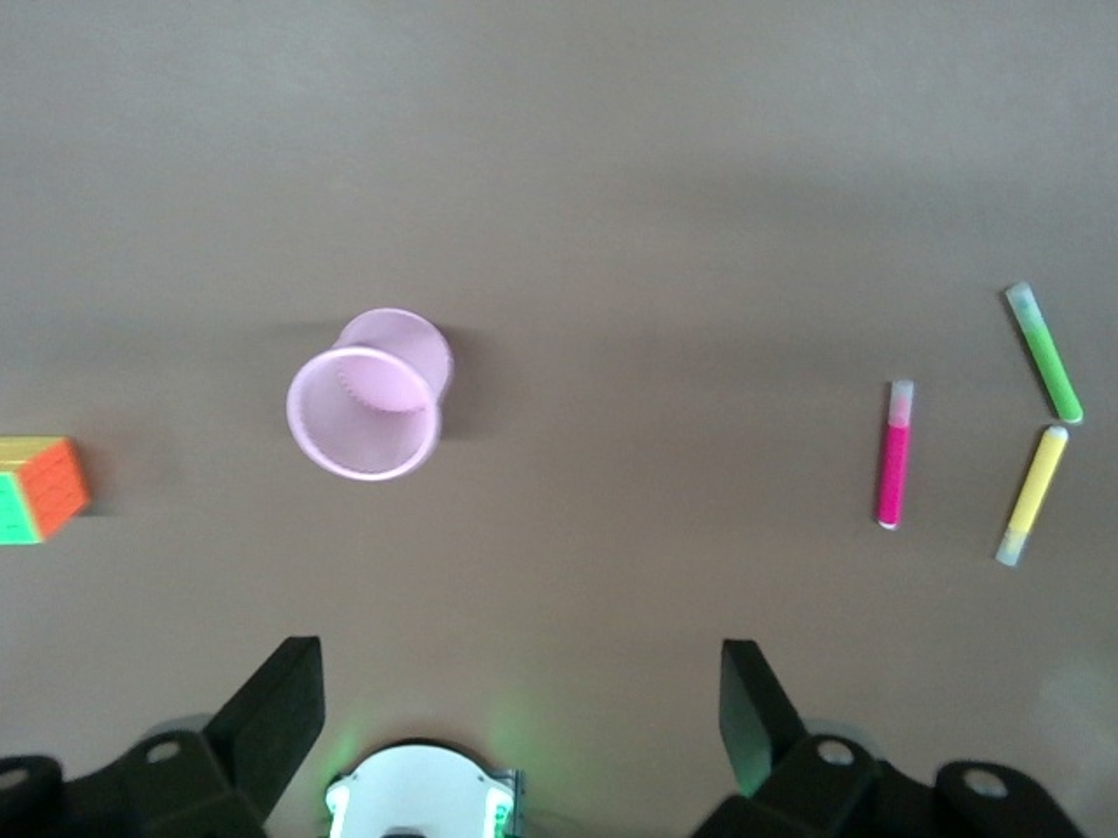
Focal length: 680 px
The pink cup located at 367,414: how wide?
Options: 0.856 meters | 0.087 meters | 0.399 meters | 0.187 meters
0.087 meters
What is the depth value of the pink marker located at 897,456?
Options: 0.541 meters | 0.259 meters
0.541 meters
How much distance separates the camera from the pink cup located at 367,414?
Options: 0.266 meters | 0.939 meters | 0.499 meters | 1.766 meters
0.499 meters
Checking: how far is the colourful cube located at 39,489 from my camera right now?
Options: 0.256 meters | 0.494 meters
0.494 meters
